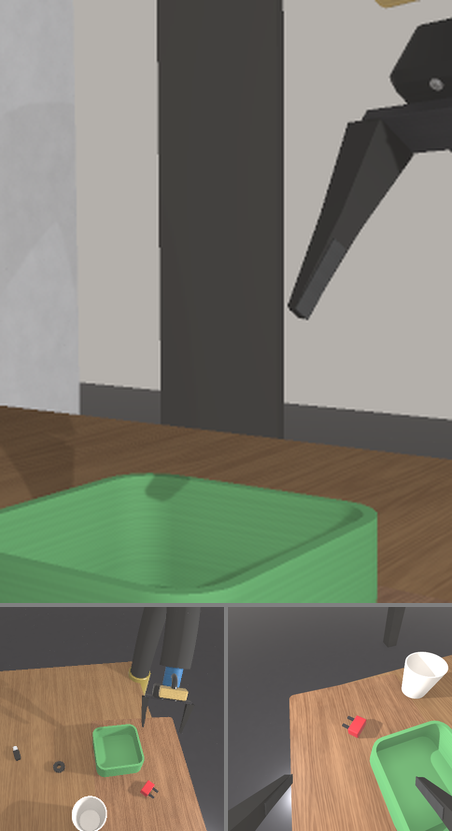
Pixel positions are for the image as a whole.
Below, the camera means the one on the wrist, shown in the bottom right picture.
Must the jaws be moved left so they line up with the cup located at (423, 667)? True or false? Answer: false
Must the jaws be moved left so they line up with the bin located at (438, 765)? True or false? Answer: false
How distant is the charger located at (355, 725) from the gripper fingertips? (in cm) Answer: 17.2 cm
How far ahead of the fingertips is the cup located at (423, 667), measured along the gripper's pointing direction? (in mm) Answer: 241 mm
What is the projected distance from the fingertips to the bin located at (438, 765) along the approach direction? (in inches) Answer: 5.5 in
